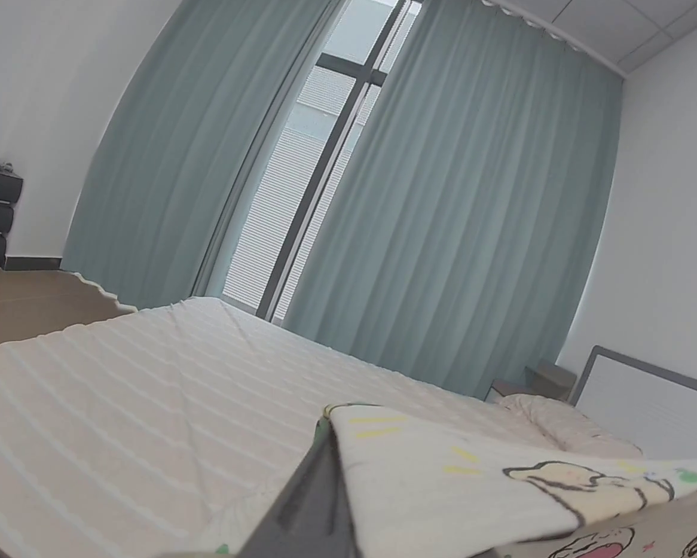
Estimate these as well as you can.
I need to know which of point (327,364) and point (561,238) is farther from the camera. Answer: Point (561,238)
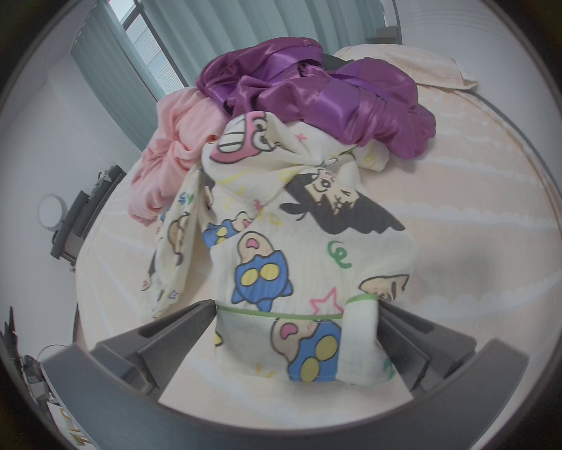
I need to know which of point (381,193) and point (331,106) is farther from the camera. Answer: Point (381,193)
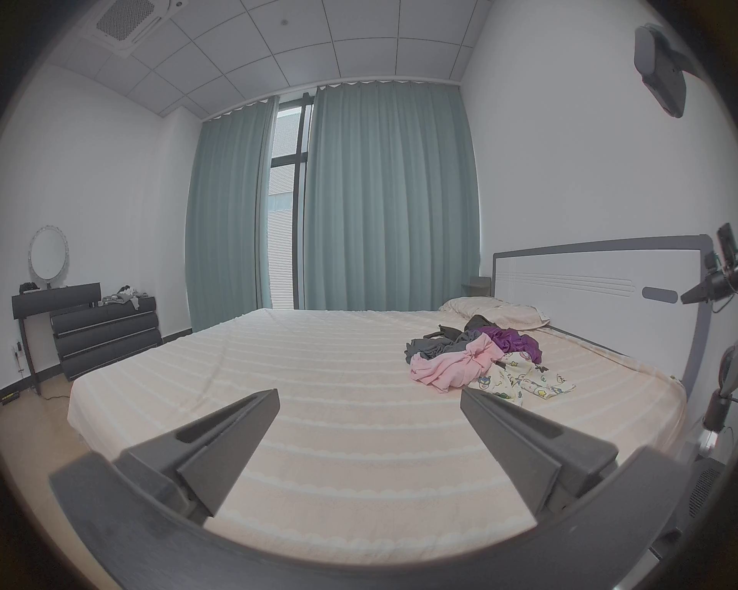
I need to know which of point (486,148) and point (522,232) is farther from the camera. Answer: Point (486,148)
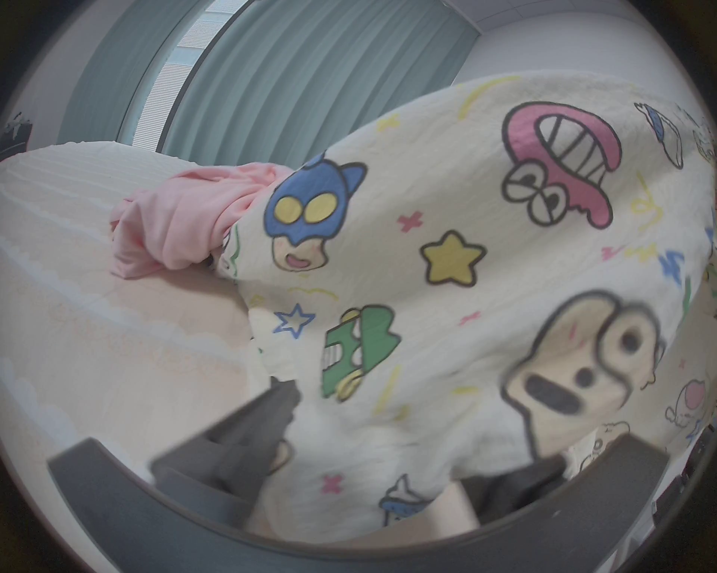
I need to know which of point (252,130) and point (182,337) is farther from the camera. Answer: Point (252,130)
